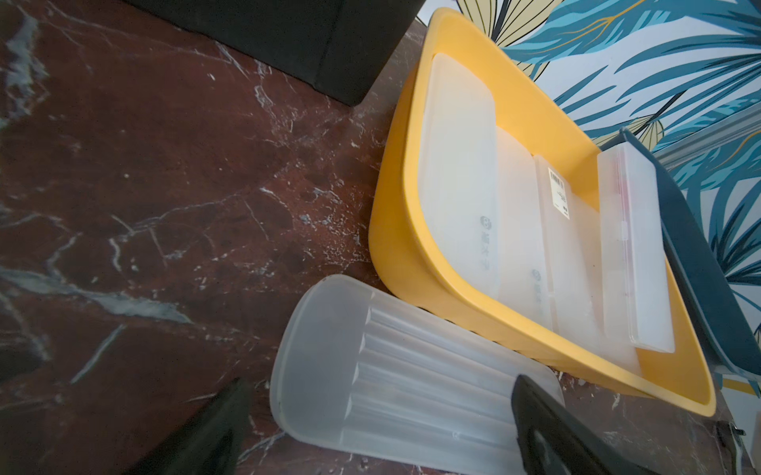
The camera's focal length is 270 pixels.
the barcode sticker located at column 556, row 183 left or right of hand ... right
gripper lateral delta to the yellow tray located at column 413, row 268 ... 17 mm to the right
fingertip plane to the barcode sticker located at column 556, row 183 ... 243 mm
